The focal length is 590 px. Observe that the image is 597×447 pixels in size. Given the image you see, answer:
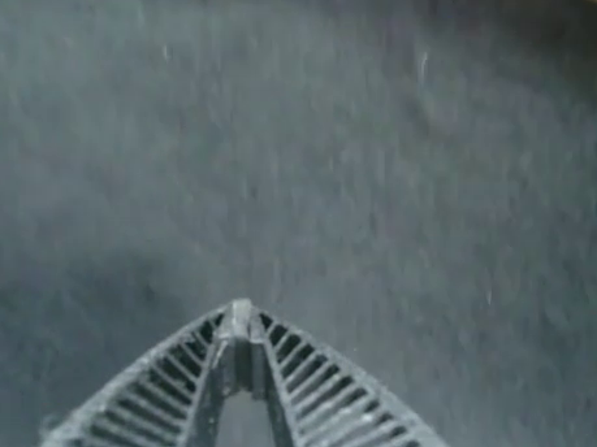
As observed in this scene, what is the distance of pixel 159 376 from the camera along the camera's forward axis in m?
0.101

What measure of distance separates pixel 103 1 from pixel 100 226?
71mm

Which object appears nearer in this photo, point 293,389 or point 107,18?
point 293,389

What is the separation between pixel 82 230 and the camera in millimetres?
162

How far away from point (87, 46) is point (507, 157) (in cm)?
12.9

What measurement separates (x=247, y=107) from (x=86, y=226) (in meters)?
0.057

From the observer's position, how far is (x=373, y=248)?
166mm

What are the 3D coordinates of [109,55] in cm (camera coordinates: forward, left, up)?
(17.7, 5.6, 5.0)

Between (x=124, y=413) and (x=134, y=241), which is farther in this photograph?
(x=134, y=241)

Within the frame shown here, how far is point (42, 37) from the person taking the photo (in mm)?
178

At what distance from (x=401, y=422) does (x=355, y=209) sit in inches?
3.34

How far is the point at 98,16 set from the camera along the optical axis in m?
0.181

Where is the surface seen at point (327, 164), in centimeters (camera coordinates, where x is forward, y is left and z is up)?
(17.2, -0.8, 1.7)

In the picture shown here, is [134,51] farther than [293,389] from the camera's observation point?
Yes

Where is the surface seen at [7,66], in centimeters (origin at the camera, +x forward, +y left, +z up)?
(17.4, 8.4, 4.5)

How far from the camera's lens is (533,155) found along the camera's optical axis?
0.582 feet

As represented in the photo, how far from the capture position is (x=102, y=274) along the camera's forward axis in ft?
0.522

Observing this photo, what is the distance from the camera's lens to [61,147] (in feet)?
0.553

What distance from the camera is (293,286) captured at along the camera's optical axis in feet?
0.528

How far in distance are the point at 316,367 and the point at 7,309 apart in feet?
0.307

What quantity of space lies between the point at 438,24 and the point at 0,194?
14.0 centimetres
